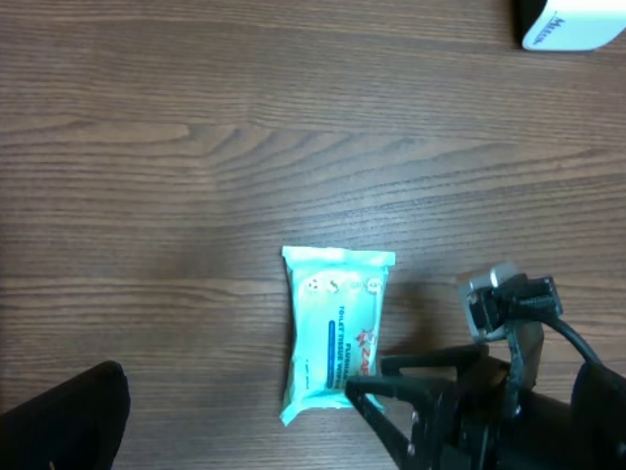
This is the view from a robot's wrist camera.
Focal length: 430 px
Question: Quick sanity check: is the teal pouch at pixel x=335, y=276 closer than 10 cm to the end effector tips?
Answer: nope

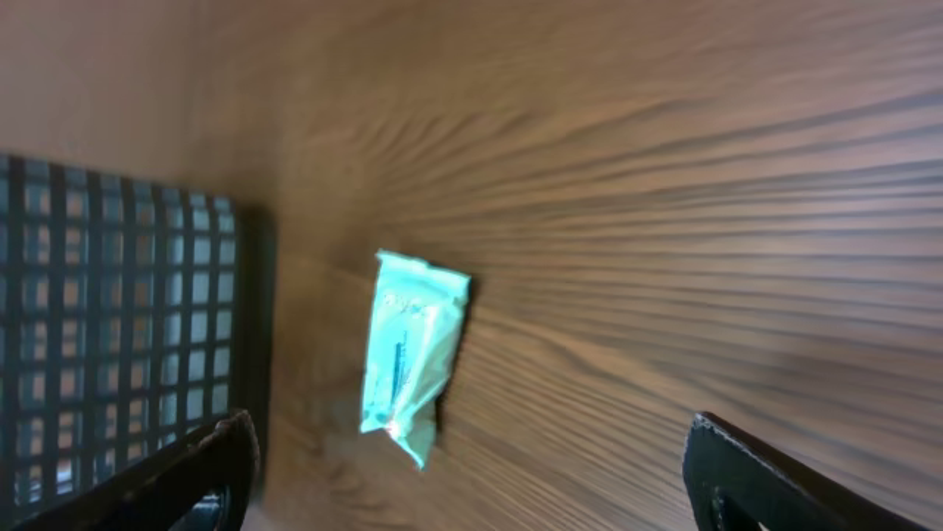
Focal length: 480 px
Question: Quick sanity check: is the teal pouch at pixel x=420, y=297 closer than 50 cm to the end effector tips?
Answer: yep

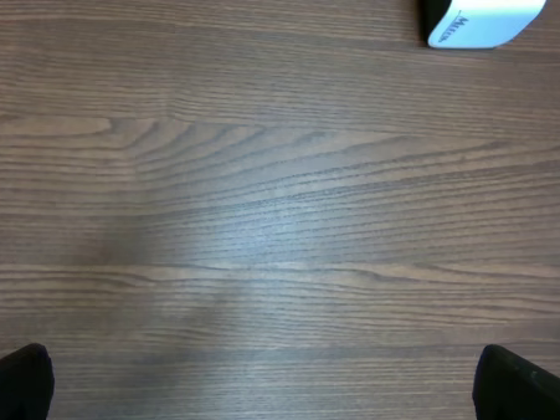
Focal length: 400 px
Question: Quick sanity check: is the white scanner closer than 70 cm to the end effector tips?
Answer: yep

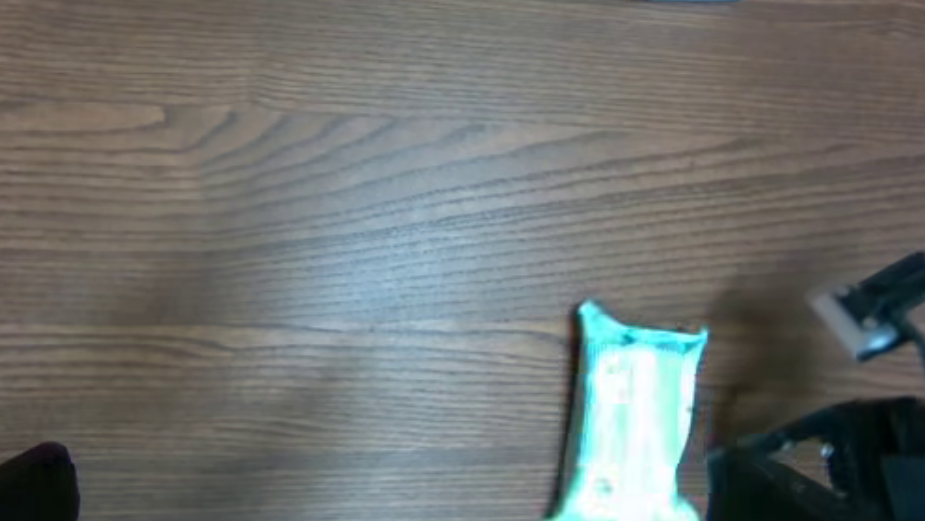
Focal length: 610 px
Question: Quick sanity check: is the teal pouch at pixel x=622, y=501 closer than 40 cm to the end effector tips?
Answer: yep

